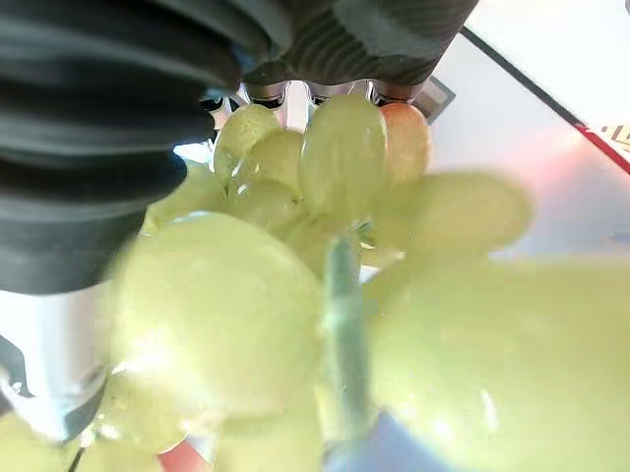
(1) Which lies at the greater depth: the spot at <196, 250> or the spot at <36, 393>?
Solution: spot at <36, 393>
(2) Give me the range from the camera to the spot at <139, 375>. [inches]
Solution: 2.4
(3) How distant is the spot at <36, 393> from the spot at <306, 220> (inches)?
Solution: 4.8
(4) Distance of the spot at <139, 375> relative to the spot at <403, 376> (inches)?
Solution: 2.0
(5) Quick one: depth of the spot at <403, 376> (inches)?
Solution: 2.4
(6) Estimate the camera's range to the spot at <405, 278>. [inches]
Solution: 2.7
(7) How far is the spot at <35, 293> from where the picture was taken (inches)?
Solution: 3.5
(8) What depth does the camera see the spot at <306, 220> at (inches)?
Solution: 2.7
